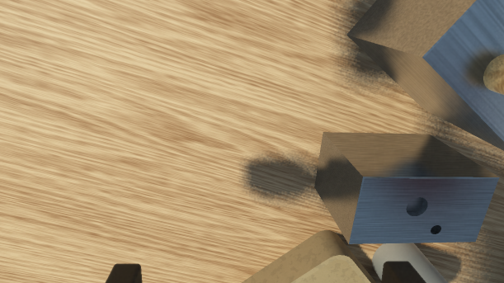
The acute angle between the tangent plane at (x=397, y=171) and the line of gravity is 0 degrees.
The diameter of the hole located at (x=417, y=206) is 0.010 meters.
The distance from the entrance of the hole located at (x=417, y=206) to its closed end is 0.004 meters.
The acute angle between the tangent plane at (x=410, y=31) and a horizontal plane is 90 degrees.
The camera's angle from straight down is 24 degrees.
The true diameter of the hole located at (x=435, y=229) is 0.005 meters.
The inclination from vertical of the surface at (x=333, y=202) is 0 degrees.
